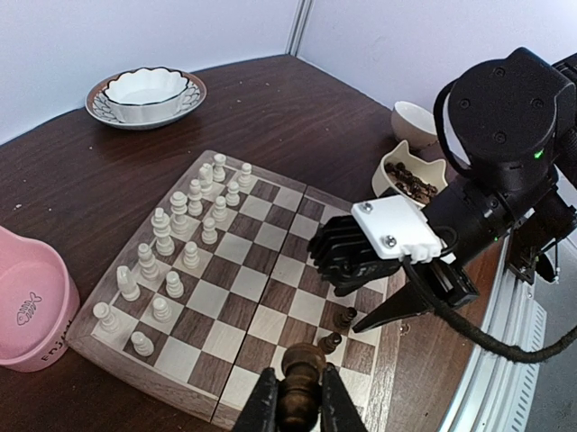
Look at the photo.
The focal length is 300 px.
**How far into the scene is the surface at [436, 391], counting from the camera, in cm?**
It's about 26.8 centimeters away.

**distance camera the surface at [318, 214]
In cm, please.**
I'd estimate 35.5 centimeters.

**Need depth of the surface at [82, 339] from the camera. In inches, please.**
Estimated at 7.8 inches.

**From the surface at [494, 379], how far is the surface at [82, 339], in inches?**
Looks like 17.5 inches.

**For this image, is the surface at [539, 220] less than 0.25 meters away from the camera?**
No.

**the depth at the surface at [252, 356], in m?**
0.233 meters or so.

